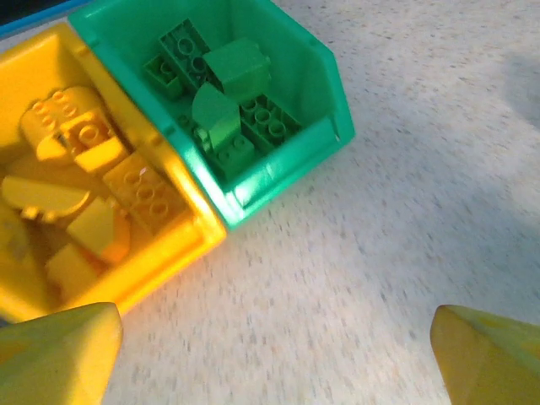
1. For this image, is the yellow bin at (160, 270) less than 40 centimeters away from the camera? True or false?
true
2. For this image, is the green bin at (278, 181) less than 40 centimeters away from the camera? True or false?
true
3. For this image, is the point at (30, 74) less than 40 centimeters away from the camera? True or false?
true
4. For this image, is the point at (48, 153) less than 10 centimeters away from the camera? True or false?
false
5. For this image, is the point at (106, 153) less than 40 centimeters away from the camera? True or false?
true
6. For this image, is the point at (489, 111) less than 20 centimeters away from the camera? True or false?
false
